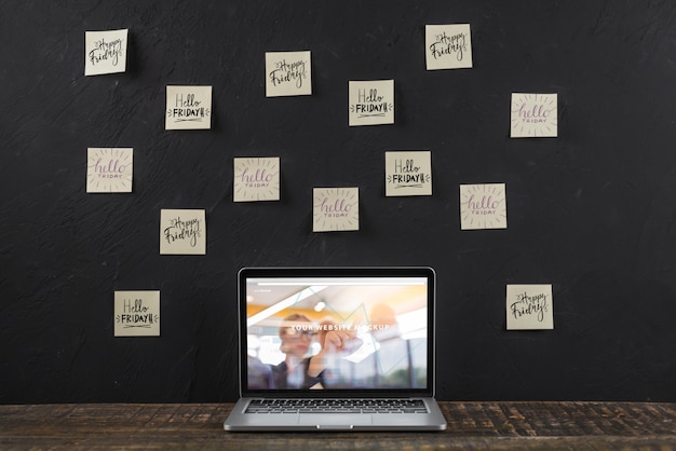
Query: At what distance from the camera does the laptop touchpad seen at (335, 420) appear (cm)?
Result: The depth is 149.4 cm.
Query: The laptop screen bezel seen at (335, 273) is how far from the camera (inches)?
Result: Somewhere near 62.5 in.
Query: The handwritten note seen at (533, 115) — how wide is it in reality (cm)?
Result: My estimate is 7.5 cm.
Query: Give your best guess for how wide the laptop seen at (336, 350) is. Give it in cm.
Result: Probably around 30.0 cm.
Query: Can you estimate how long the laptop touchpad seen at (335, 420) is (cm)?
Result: Around 10.7 cm, longest side.
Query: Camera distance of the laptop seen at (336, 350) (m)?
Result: Somewhere near 1.583 m.
